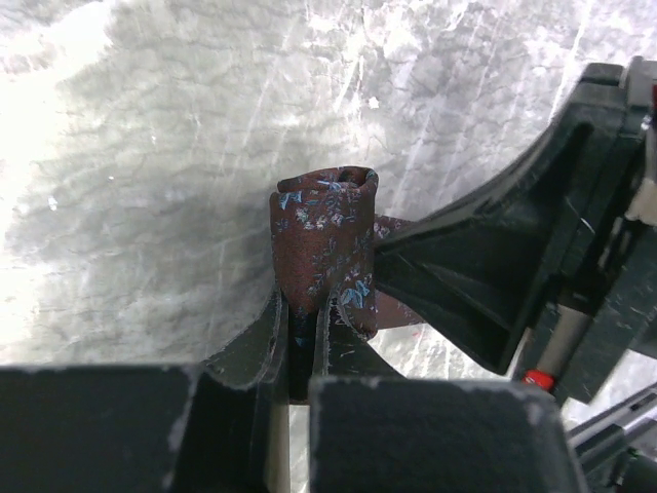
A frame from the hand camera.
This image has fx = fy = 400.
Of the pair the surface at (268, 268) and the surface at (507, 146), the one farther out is the surface at (507, 146).
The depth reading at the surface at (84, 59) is 5 in.
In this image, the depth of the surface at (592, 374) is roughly 5 in.
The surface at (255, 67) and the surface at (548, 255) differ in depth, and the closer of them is the surface at (548, 255).
